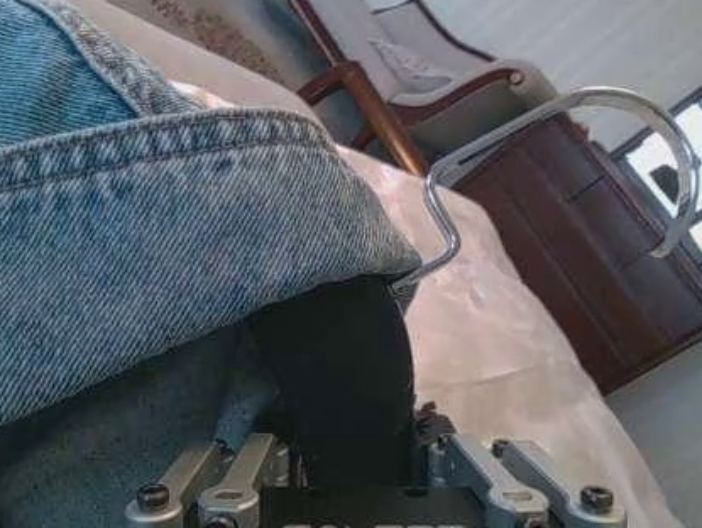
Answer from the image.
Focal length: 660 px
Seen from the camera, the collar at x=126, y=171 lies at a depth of 0.14m.
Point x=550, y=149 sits 2.95m from the camera.
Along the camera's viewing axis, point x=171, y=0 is 2.72m out.
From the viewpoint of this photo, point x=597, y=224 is 2.83m away.
